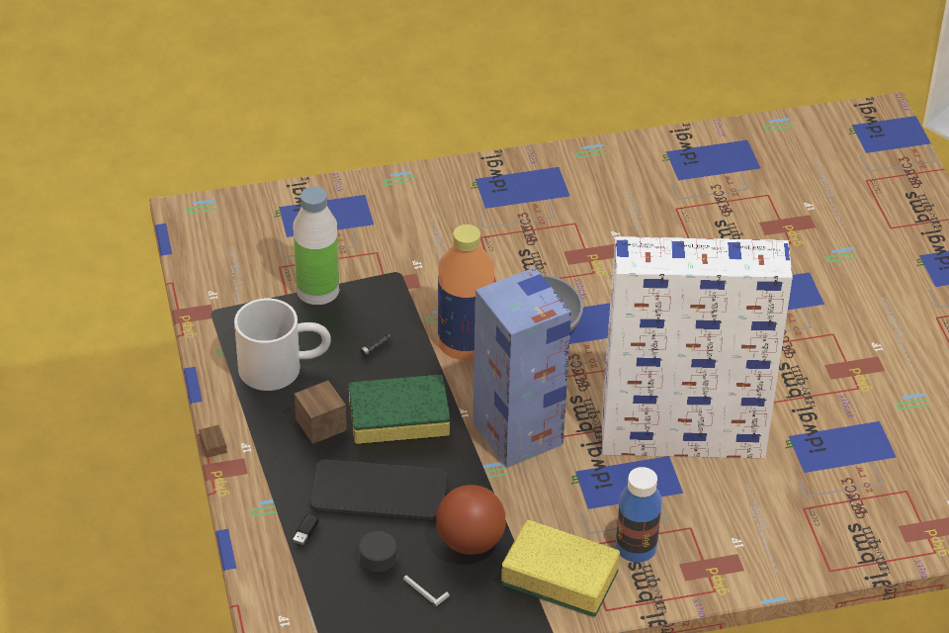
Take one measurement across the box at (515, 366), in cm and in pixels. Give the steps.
Physical size ≈ 10.6 cm
Endpoints: (473, 366), (567, 368)
Size in the image = √((567 - 473)² + (368 - 366)²) = 94 px
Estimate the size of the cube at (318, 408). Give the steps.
Physical size ≈ 5.9 cm
Endpoints: (310, 387), (330, 436)
Size in the image = √((330 - 310)² + (436 - 387)²) = 53 px
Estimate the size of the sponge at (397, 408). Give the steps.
Physical size ≈ 10.7 cm
Endpoints: (351, 413), (446, 404)
Size in the image = √((446 - 351)² + (413 - 404)²) = 95 px
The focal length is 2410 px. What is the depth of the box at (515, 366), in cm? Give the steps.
Distance = focal length × physical size / size in the image = 2410 × 10.6 / 94 = 271.8 cm
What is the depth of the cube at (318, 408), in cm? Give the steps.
Distance = focal length × physical size / size in the image = 2410 × 5.9 / 53 = 268.3 cm
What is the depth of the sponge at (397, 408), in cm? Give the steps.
Distance = focal length × physical size / size in the image = 2410 × 10.7 / 95 = 271.4 cm
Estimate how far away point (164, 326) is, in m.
3.818
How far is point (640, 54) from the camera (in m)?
4.317
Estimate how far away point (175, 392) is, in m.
3.719
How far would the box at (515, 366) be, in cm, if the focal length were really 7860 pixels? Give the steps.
Distance = focal length × physical size / size in the image = 7860 × 10.6 / 94 = 886.3 cm
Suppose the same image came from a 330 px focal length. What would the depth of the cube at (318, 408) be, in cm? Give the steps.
Distance = focal length × physical size / size in the image = 330 × 5.9 / 53 = 36.7 cm
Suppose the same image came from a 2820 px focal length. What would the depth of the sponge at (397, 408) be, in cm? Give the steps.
Distance = focal length × physical size / size in the image = 2820 × 10.7 / 95 = 317.6 cm
